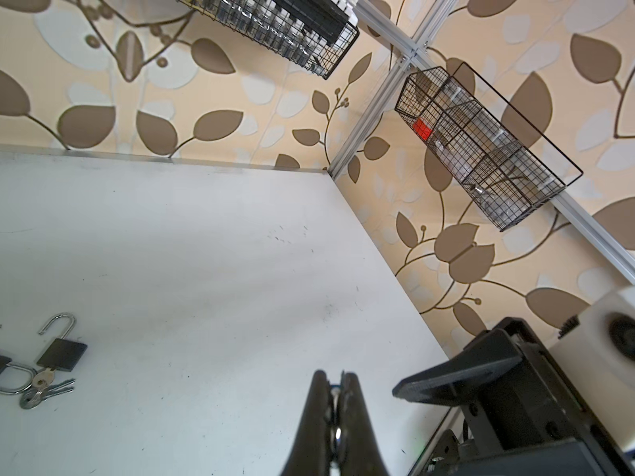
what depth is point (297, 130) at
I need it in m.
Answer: 0.752 meters
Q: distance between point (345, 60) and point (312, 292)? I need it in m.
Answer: 0.531 meters
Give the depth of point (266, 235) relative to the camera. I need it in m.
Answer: 0.612 meters
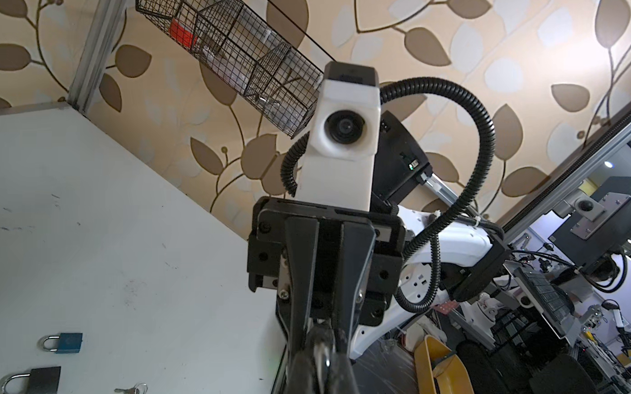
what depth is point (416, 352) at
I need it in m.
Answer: 0.856 meters
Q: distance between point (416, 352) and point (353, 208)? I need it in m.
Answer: 0.839 meters
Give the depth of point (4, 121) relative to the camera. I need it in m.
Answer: 0.599 meters
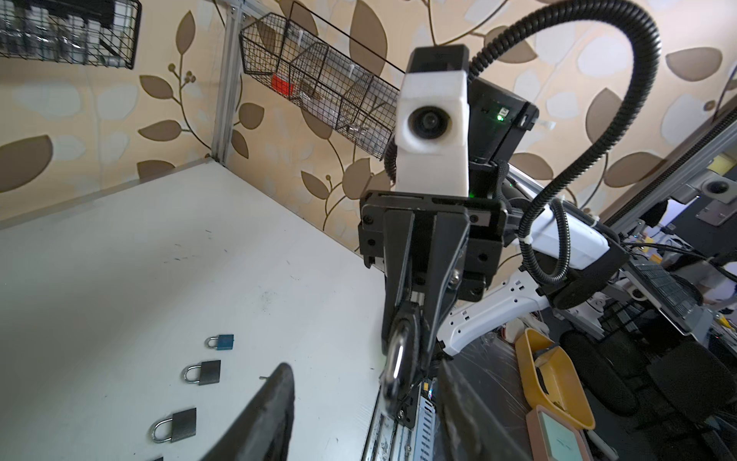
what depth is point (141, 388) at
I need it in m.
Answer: 0.371 meters
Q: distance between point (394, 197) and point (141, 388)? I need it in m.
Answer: 0.463 meters
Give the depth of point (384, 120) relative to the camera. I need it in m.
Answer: 0.634 meters
